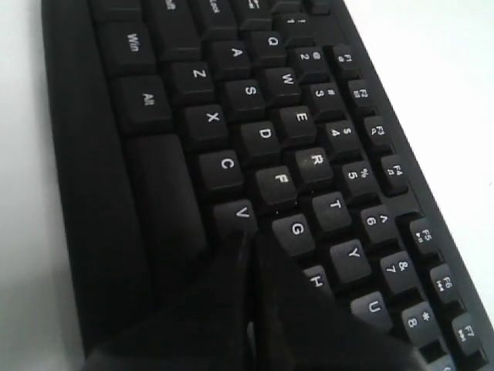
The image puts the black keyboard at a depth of 5.3 inches.
